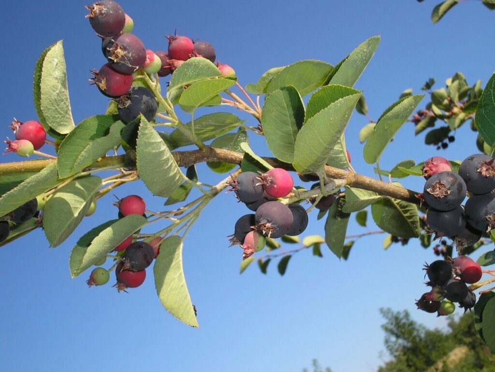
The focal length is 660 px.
(1) How long is the serviceberry fruit at (111,81) at its longest point?
Solution: 12 mm
(2) Check the length of the berry cluster at (129,252).
Solution: 31 mm
(3) open gripper how much for the ripe purple berry at (444,191)?
Solution: 12 mm
(4) I'd like the distance from the camera to the ripe purple berry at (444,191).
Solution: 205 mm
(5) Find the distance between the pink berry at (29,131) and the camera.
Solution: 207 mm
(6) I'm curious how long the pink berry at (29,131) is.
Solution: 12 mm
(7) distance from the berry cluster at (129,252) to the green leaf at (52,90)?
Solution: 56 mm
